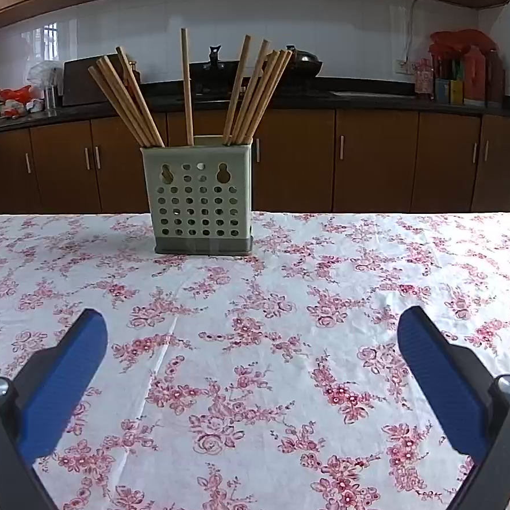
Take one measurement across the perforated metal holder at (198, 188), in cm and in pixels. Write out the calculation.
Physical span ≈ 12.9 cm
Edge pixels: (148, 197), (251, 195)
Span in pixels = sqrt((251 - 148)^2 + (197 - 195)^2) = 103 px
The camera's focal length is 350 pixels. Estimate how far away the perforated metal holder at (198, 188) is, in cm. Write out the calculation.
Distance from the camera = focal length * physical span / span in pixels = 350 * 12.9 / 103 = 43.8 cm
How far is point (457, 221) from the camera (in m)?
0.554
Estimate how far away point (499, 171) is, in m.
1.581
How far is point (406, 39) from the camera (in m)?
1.868
